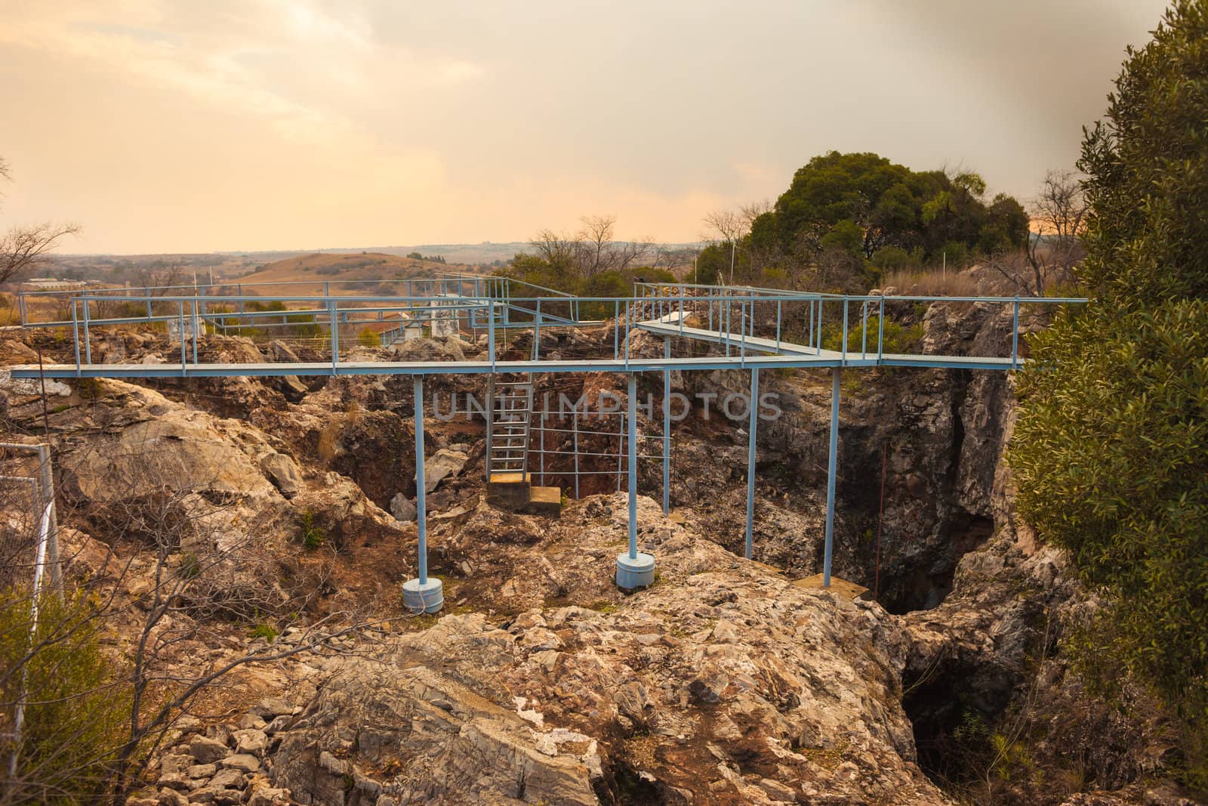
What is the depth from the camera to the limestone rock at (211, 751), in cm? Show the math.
Edge pixels: (189, 749), (228, 749)
Physical size across the view ≈ 35.5 cm
Apparent size = 228 - 189 = 39 px
Focal length ≈ 740 px
Depth = focal length × physical size / apparent size = 740 × 35.5 / 39 = 673.6 cm
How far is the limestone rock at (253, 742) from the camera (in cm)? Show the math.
Edge pixels: (235, 742), (269, 742)
Physical size across the view ≈ 31.4 cm
Apparent size = 269 - 235 = 34 px
Depth = focal length × physical size / apparent size = 740 × 31.4 / 34 = 683.4 cm
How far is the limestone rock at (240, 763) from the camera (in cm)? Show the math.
Edge pixels: (220, 760), (260, 767)
Physical size across the view ≈ 36.3 cm
Apparent size = √((260 - 220)² + (767 - 760)²) = 41 px
Depth = focal length × physical size / apparent size = 740 × 36.3 / 41 = 655.2 cm
